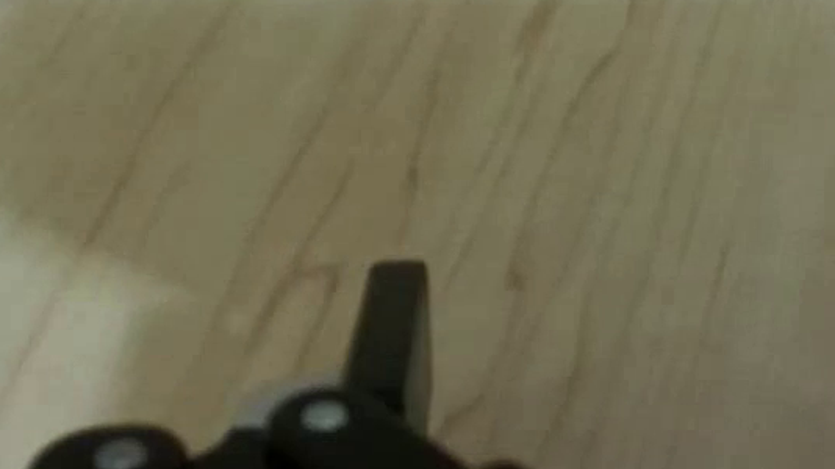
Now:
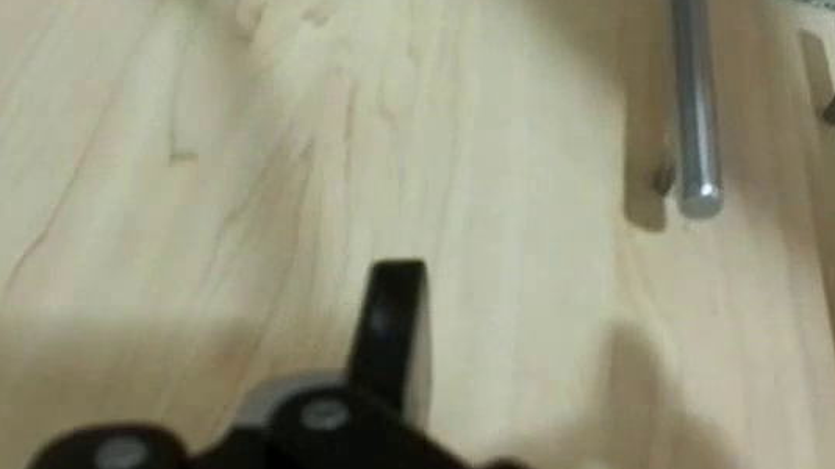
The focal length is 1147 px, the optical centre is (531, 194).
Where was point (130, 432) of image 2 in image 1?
on the gripper
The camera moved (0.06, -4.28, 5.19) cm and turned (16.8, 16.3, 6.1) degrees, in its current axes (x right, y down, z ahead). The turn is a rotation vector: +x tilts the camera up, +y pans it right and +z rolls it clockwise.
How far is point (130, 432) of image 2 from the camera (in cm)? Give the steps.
Same point in image 1: it moves with the camera, so can't triangulate
Estimated depth ≈ 10.9 cm
